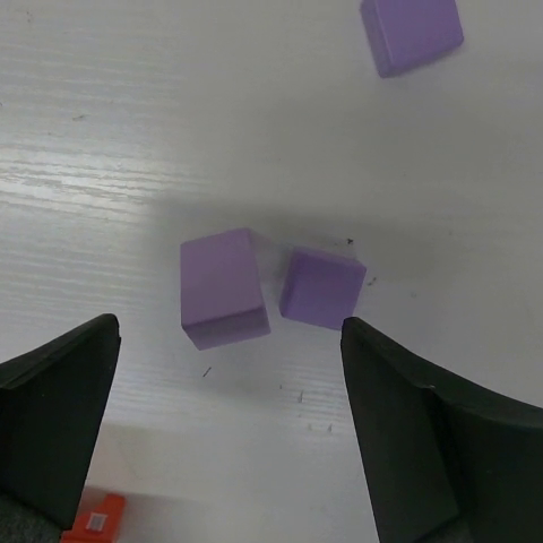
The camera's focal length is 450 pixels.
If this picture were rotated 180 degrees, would the lilac cube at (324, 282) end up to the left or right of the lilac block at (221, 296)?
Answer: Left.
Compared with the lilac block at (221, 296), which side edge of the frame is the lilac cube at (324, 282) closer to, left or right?
Answer: Right.
